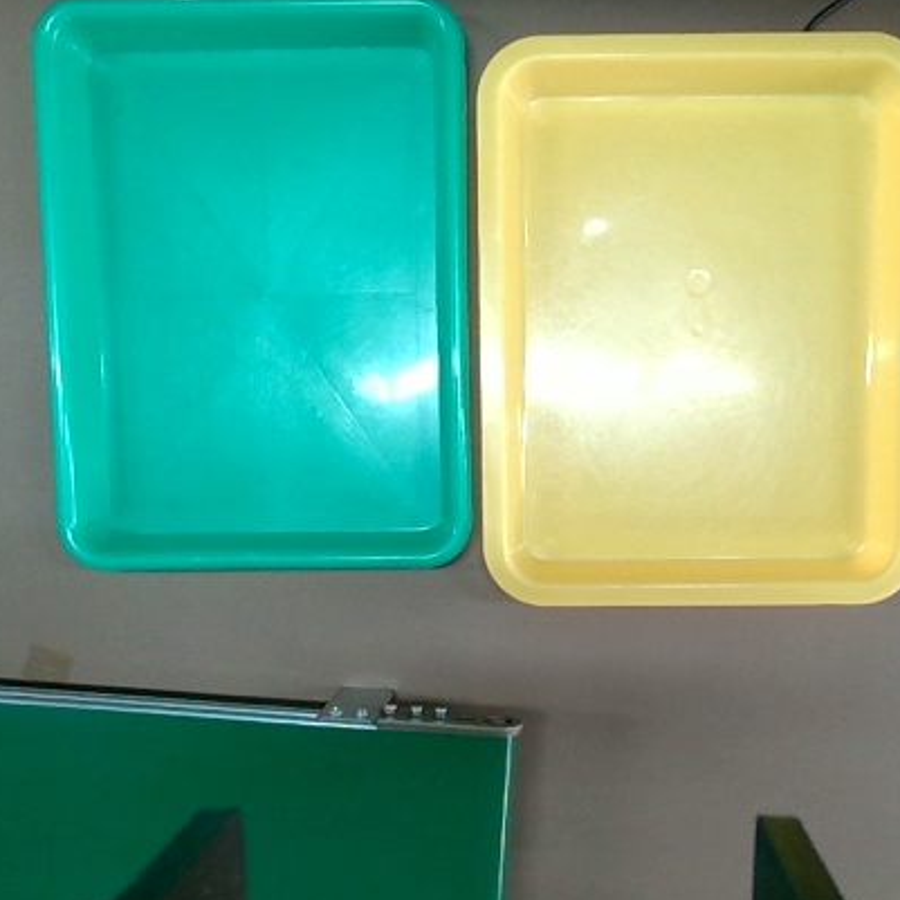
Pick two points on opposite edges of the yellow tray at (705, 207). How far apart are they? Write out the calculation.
True size ≈ 33.2 cm
Edges: (704, 37), (704, 602)
Apparent size = 602 - 37 = 565 px
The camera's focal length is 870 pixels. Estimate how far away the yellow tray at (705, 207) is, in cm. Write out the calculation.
Distance from the camera = focal length × true size / apparent size = 870 × 33.2 / 565 = 51.1 cm
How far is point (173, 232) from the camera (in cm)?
53.6
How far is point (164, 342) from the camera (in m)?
0.541
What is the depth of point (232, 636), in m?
0.556
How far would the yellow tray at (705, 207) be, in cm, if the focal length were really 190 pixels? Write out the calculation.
Distance from the camera = focal length × true size / apparent size = 190 × 33.2 / 565 = 11.2 cm
